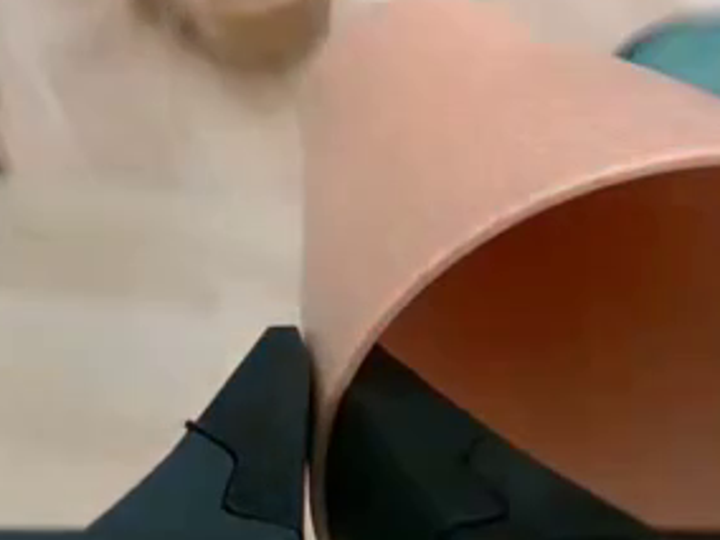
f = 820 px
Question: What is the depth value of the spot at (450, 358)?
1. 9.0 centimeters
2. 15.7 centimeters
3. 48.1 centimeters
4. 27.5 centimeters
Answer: 2

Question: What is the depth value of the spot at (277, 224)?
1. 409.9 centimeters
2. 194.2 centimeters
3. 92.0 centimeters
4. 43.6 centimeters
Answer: 4

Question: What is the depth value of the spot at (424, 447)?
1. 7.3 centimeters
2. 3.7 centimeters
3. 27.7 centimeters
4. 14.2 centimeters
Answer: 1

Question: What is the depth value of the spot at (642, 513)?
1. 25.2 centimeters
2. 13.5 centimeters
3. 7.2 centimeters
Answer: 2

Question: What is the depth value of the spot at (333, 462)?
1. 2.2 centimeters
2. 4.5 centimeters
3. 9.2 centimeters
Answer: 3

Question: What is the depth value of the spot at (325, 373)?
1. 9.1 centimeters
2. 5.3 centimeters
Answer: 1

